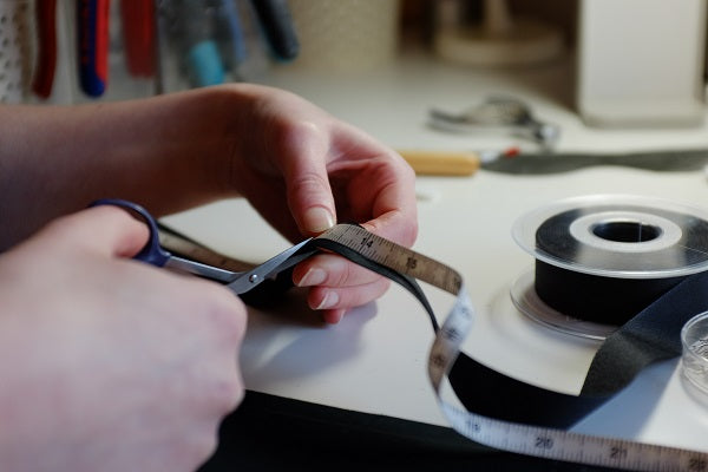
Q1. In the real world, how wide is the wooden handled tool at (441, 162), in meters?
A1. Around 0.014 meters across.

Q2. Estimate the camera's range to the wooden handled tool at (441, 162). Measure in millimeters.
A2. Close to 915 millimeters.

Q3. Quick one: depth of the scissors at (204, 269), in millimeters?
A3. 699 millimeters from the camera.

